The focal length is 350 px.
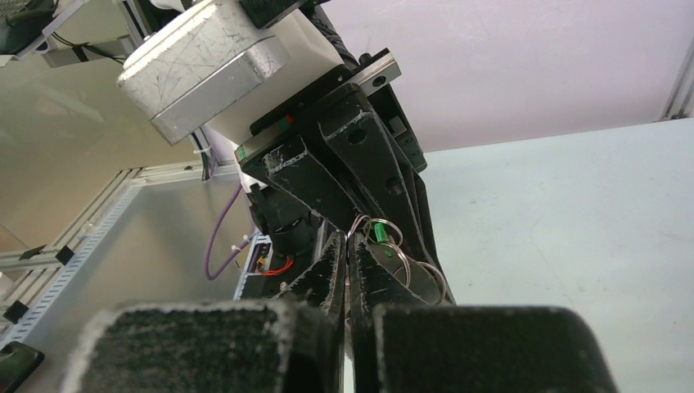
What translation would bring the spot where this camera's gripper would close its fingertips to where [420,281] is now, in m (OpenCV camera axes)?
(0.034, 0.022, 0.017)

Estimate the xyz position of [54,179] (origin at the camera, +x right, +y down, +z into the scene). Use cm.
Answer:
(-122.5, -7.6, 144.4)

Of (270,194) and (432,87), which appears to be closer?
(270,194)

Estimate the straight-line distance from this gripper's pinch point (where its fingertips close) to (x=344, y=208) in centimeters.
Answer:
1.9

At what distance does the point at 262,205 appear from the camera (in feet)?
1.579

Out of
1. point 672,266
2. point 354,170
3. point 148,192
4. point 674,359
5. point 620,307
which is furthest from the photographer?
point 148,192

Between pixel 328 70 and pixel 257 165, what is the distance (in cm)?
5.0

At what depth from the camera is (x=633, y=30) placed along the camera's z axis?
63.9cm

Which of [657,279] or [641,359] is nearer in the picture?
[641,359]

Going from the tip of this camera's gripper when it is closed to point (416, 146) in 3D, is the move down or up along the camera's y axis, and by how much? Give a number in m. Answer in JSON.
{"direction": "up", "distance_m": 0.046}

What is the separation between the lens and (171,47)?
0.091 metres

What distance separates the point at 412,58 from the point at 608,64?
381 mm

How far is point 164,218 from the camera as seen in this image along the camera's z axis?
0.723 m

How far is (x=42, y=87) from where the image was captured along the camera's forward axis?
131.2cm

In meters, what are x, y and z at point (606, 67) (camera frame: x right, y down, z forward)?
(0.503, -0.256, 0.684)

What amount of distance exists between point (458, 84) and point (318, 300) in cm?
72.5

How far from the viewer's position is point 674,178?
0.563 m

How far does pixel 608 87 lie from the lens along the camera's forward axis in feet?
2.324

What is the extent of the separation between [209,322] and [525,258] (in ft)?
1.770

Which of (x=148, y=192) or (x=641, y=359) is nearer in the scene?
(x=641, y=359)

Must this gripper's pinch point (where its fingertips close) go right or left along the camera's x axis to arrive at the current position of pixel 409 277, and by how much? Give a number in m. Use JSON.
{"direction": "right", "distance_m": 0.027}

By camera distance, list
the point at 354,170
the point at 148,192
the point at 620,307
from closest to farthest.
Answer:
the point at 354,170, the point at 620,307, the point at 148,192

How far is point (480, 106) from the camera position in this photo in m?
0.746

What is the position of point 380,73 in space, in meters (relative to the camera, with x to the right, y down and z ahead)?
(0.013, -0.051, 0.143)

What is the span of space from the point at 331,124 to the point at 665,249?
0.555m

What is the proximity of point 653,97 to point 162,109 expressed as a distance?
93.5 cm

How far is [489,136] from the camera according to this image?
2.589ft
